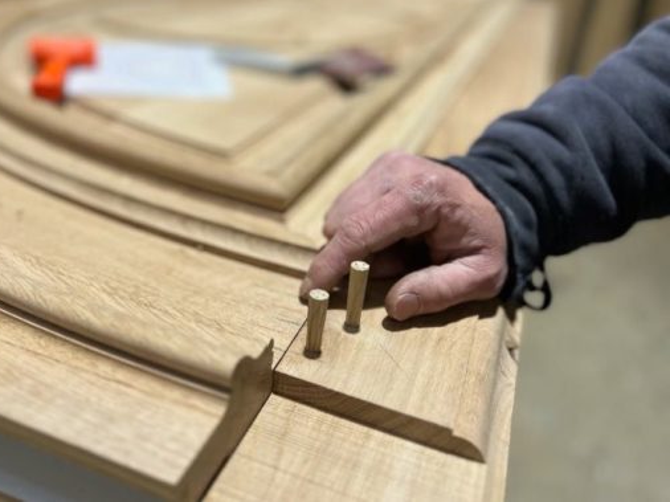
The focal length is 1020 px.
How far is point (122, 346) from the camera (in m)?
0.457
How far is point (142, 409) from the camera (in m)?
0.436
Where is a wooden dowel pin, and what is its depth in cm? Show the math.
Pixel: (315, 321)
Endpoints: (311, 356), (319, 289)
Apparent size = √((319 - 311)² + (356 - 289)²) = 67 px
Actual size ≈ 3.2 cm
Distance = focal length · actual size / apparent size = 1020 · 3.2 / 67 = 48.7 cm
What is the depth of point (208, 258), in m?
0.560
